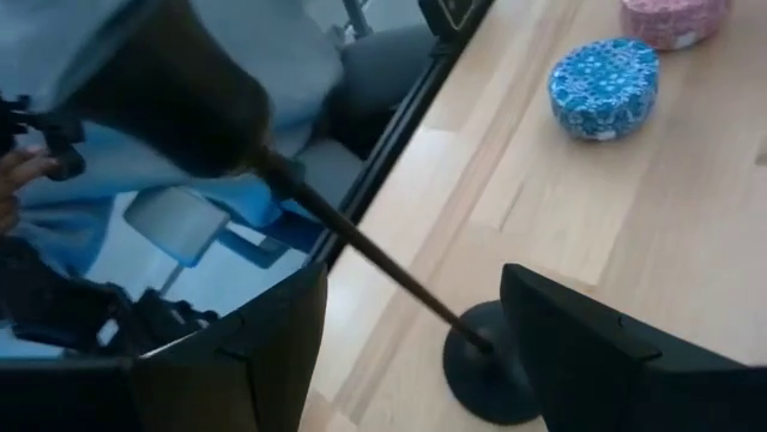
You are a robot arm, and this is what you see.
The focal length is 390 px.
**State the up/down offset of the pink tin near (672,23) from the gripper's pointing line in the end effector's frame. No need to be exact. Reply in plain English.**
The tool-frame vertical offset from the gripper line to the pink tin comes out to 83mm up.

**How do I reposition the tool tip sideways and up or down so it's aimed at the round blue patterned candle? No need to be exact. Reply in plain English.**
Aligning the claw with the round blue patterned candle in the end effector's frame takes 127mm right and 49mm up.

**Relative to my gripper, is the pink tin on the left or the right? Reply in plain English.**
Measured against the claw, the pink tin lies right.

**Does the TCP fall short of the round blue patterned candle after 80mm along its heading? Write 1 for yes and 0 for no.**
1

